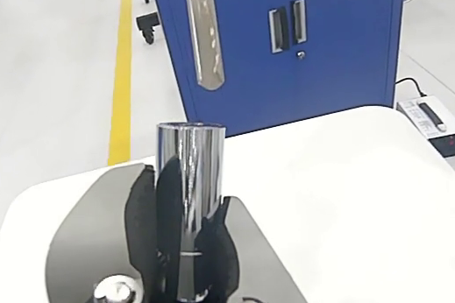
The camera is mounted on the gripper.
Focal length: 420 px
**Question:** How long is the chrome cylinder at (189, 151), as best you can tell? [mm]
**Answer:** 50 millimetres.

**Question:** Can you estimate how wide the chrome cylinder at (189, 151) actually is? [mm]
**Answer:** 17 millimetres.

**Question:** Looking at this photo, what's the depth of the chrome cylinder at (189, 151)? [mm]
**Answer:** 119 millimetres.

